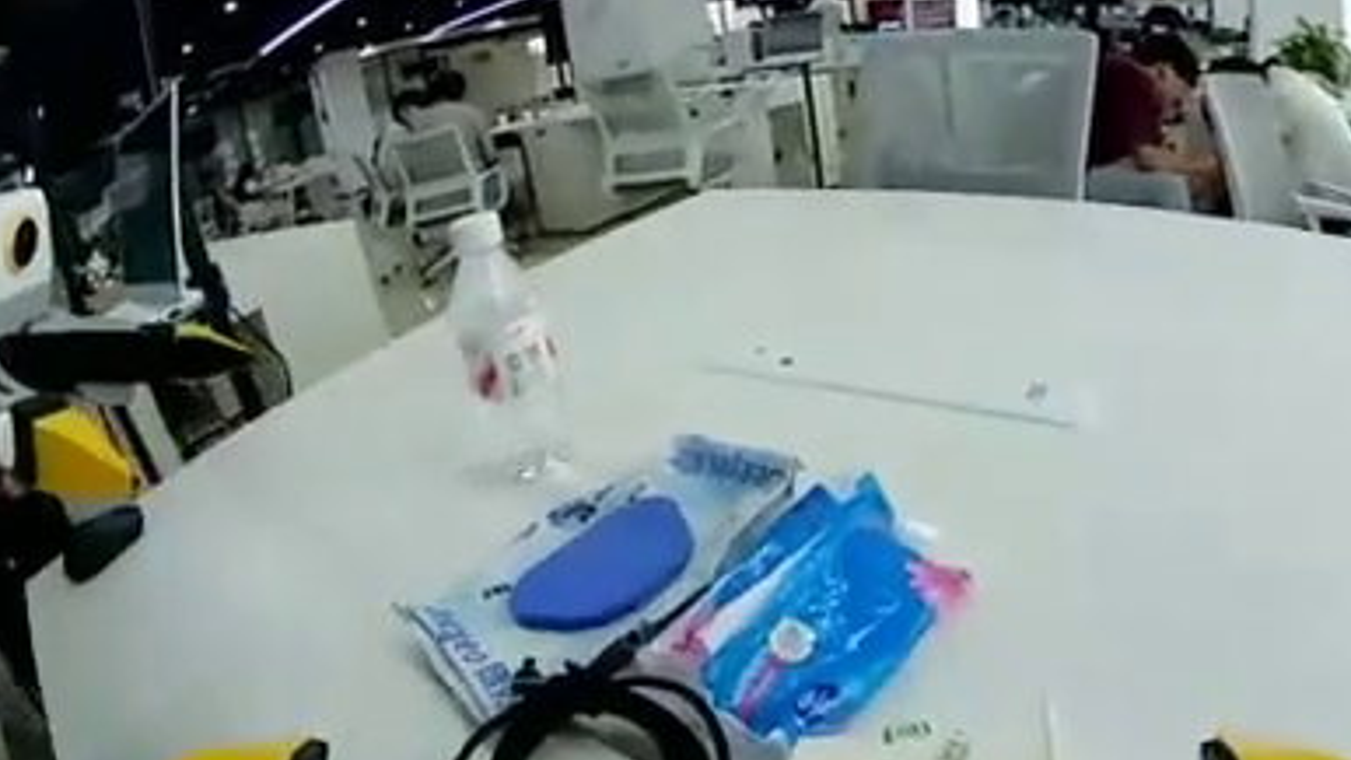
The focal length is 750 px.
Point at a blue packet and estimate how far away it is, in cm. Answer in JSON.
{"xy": [852, 607], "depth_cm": 31.4}
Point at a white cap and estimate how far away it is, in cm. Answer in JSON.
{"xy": [470, 232], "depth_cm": 43.3}
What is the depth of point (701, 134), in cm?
303.0
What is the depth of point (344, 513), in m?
0.497
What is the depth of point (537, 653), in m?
0.352
